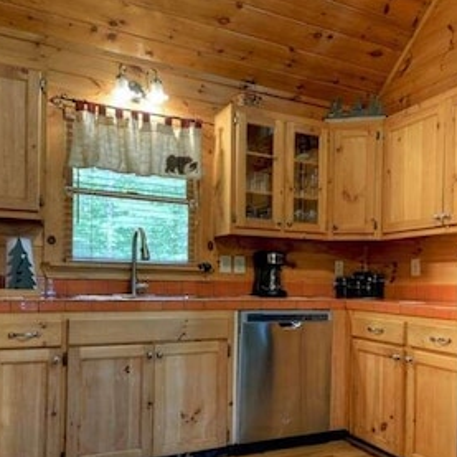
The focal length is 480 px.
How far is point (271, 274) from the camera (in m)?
3.459
